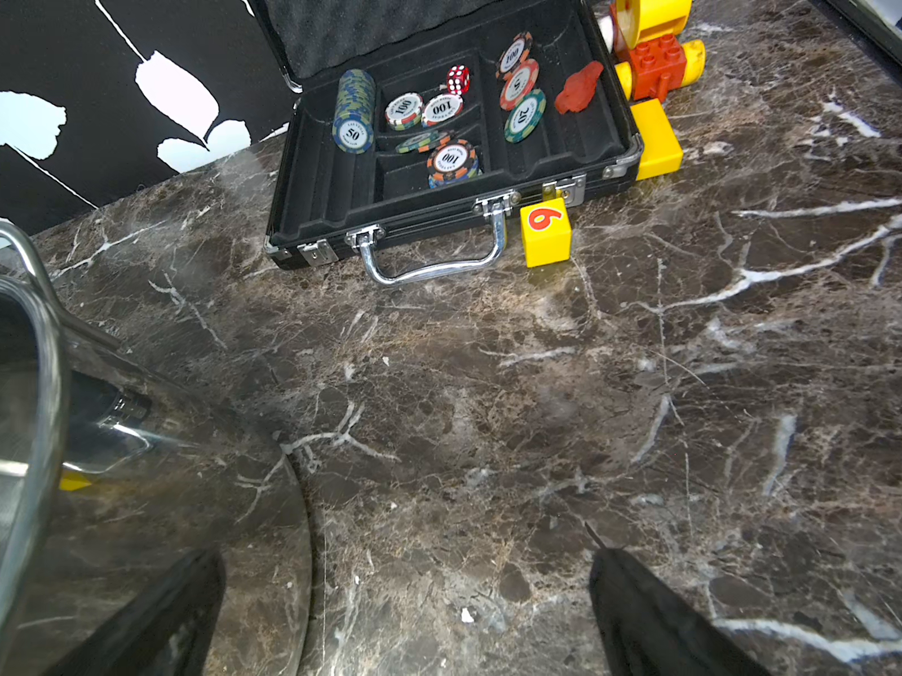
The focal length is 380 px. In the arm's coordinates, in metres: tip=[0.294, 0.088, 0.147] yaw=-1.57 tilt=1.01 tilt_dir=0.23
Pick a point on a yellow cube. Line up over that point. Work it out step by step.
Yellow cube: at (545, 231)
Where the gripper would land: (487, 568)
Error right in the picture ≈ 0.060 m
Error up in the picture ≈ 0.175 m
Picture right, in the arm's axes = (cos(yaw), sin(yaw)) = (cos(-1.57), sin(-1.57)) = (0.001, -1.000)
Picture up, in the arm's axes = (-sin(yaw), cos(yaw)) = (1.000, 0.001)
Move = error right · picture right + error up · picture up = 0.060 · (0.001, -1.000) + 0.175 · (1.000, 0.001) = (0.175, -0.060) m
Goal = tip + move = (0.294, 0.088) + (0.175, -0.060) = (0.469, 0.028) m
Length of the move = √(0.175² + (-0.060)²) = 0.185 m
Lined up to begin with (within 0.02 m)? 0.185 ≥ 0.02, so no
